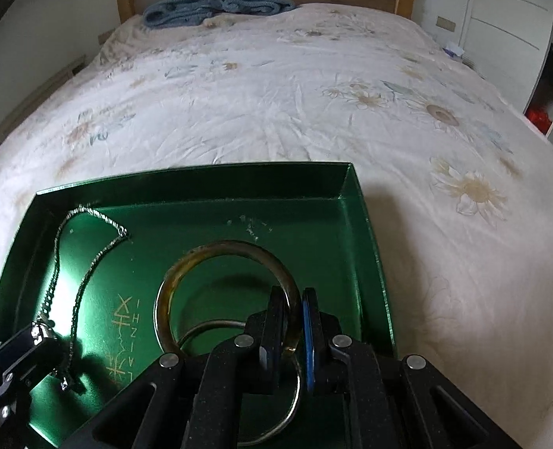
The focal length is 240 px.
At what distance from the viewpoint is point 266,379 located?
0.205 ft

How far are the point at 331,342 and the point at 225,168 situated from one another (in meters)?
0.123

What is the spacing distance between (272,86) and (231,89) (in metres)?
0.057

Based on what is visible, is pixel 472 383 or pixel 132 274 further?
pixel 132 274

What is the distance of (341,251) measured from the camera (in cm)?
14.5

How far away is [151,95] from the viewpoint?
0.319 meters

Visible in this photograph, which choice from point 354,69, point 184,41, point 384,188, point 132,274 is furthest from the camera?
point 184,41

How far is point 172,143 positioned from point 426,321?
25.7 cm

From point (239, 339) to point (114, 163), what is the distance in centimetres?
23.6

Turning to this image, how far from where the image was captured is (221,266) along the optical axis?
14.0cm

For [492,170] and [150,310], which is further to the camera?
[492,170]

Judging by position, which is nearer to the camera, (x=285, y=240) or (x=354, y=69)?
(x=285, y=240)

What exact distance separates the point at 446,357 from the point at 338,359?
0.084 m

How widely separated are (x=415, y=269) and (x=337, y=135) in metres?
0.141

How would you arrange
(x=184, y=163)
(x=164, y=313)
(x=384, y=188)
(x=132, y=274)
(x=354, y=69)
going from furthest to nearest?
1. (x=354, y=69)
2. (x=184, y=163)
3. (x=384, y=188)
4. (x=132, y=274)
5. (x=164, y=313)

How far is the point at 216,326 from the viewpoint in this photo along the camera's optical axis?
0.392 feet

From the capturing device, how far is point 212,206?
0.168 meters

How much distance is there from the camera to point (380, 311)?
0.099 metres

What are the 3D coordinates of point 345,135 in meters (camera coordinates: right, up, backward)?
(0.064, 0.085, -0.213)

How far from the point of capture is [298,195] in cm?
16.9

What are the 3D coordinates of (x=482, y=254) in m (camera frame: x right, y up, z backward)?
(0.152, -0.021, -0.130)

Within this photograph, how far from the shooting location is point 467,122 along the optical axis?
9.95 inches

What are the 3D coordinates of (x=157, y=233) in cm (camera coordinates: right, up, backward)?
(-8.4, -0.6, -15.6)
